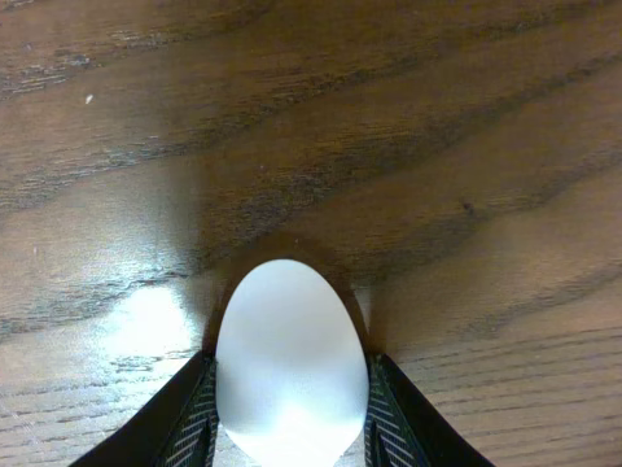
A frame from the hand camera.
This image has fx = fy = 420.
<question>distance camera point 424,178</question>
<answer>8.3 cm</answer>
<question>distance camera point 350,292</question>
<answer>9.1 cm</answer>
<question>distance camera point 451,48</question>
<answer>7.5 cm</answer>
<question>distance camera point 468,337</question>
<answer>9.6 cm</answer>
<question>distance camera point 161,25</question>
<answer>7.2 cm</answer>
<question>distance camera point 359,304</question>
<answer>9.2 cm</answer>
